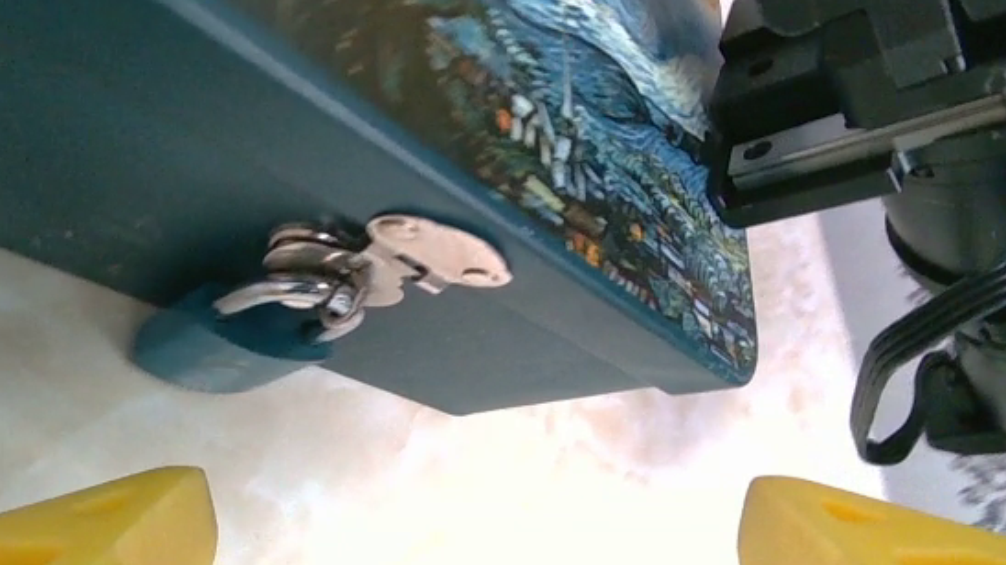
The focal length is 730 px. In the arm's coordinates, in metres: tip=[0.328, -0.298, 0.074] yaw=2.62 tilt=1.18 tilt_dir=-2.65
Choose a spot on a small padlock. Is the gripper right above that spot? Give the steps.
Small padlock: pixel (289, 290)
Where the gripper would land: (215, 526)
Offset right in the picture ≈ -0.022 m (measured parallel to the ground, though from here the point appears right of the landing spot)
Offset up in the picture ≈ 0.028 m
Picture right, in the arm's axes = (cos(yaw), sin(yaw)) = (cos(2.62), sin(2.62)) = (-0.867, 0.498)
Picture up, in the arm's axes = (-sin(yaw), cos(yaw)) = (-0.498, -0.867)
Move = offset right × picture right + offset up × picture up = -0.022 × (-0.867, 0.498) + 0.028 × (-0.498, -0.867) = (0.005, -0.035) m
Goal = tip + move = (0.328, -0.298) + (0.005, -0.035) = (0.333, -0.333) m
Length of the move = √(0.005² + (-0.035)²) = 0.035 m
Lined up (within 0.02 m)? 0.035 ≥ 0.02, so no
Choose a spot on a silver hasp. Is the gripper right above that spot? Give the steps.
Silver hasp: pixel (435, 252)
Where the gripper would land: (215, 526)
Offset right in the picture ≈ -0.016 m (measured parallel to the ground, though from here the point appears right of the landing spot)
Offset up in the picture ≈ 0.030 m
Picture right, in the arm's axes = (cos(yaw), sin(yaw)) = (cos(2.62), sin(2.62)) = (-0.867, 0.498)
Picture up, in the arm's axes = (-sin(yaw), cos(yaw)) = (-0.498, -0.867)
Move = offset right × picture right + offset up × picture up = -0.016 × (-0.867, 0.498) + 0.030 × (-0.498, -0.867) = (-0.001, -0.034) m
Goal = tip + move = (0.328, -0.298) + (-0.001, -0.034) = (0.327, -0.332) m
Length of the move = √((-0.001)² + (-0.034)²) = 0.034 m
Lined up (within 0.02 m)? 0.034 ≥ 0.02, so no
